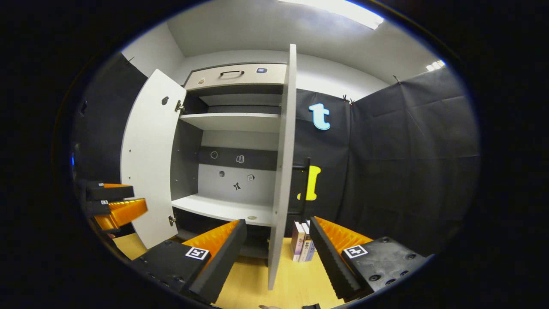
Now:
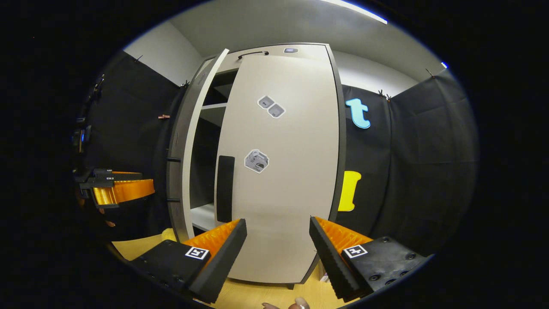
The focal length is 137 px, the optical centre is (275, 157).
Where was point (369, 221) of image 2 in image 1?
[332, 210]
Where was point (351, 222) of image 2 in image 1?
[315, 210]
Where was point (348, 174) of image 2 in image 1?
[311, 169]
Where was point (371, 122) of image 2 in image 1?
[331, 124]
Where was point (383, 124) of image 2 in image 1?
[343, 125]
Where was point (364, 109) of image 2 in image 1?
[326, 112]
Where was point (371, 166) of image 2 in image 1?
[330, 162]
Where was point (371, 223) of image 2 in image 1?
[335, 212]
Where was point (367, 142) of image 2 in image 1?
[326, 141]
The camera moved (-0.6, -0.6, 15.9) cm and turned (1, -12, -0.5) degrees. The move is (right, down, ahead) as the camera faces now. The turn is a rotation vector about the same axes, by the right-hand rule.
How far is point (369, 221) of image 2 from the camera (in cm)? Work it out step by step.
In image 1: (332, 210)
Lens distortion: too large to triangulate
Depth ≈ 72.7 cm
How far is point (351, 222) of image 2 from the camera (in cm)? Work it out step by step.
In image 1: (315, 210)
Lens distortion: too large to triangulate
Depth ≈ 75.4 cm
